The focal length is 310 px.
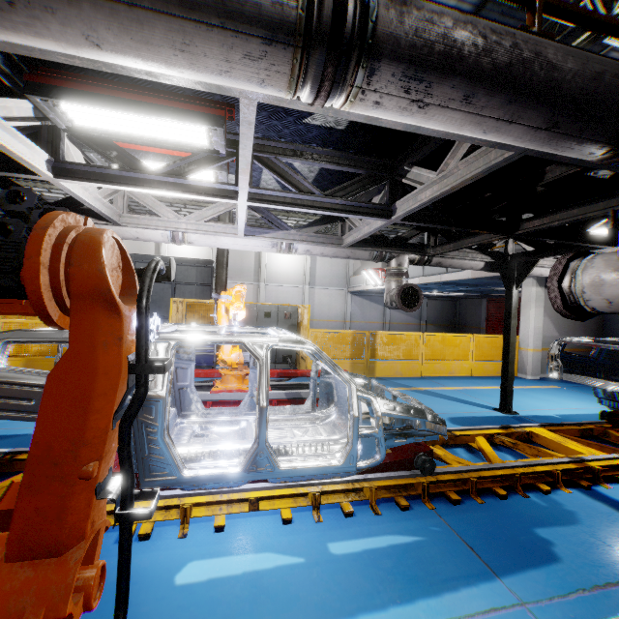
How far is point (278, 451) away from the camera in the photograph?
377 centimetres

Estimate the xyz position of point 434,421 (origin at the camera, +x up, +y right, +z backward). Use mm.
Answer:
(-1239, 1389, -3432)

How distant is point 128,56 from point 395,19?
46.8 inches

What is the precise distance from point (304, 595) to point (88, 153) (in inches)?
191

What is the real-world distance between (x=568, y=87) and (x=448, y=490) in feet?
12.8

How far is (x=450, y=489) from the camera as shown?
3.68m

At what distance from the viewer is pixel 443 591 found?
242cm

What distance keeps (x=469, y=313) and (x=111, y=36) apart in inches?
1313

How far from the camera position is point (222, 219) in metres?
11.7

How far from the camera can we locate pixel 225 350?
605 cm

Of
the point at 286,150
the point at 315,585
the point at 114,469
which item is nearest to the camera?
the point at 315,585

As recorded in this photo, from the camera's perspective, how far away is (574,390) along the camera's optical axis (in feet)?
31.5

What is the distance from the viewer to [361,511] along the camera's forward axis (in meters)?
3.33

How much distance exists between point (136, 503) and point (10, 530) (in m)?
2.19

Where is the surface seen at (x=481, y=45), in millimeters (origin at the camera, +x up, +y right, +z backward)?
(1259, 820, -1479)

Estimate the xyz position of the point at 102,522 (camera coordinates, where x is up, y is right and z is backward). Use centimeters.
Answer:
(-84, -81, -121)

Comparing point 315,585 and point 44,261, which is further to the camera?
point 315,585

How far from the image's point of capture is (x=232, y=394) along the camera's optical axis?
6195 mm

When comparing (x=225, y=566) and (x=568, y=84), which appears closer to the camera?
(x=568, y=84)

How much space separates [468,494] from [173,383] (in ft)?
13.4

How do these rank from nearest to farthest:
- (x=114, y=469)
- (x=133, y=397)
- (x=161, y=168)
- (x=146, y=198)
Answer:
(x=133, y=397) → (x=114, y=469) → (x=161, y=168) → (x=146, y=198)

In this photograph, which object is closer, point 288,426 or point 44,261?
point 44,261

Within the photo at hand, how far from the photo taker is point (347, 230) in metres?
6.14
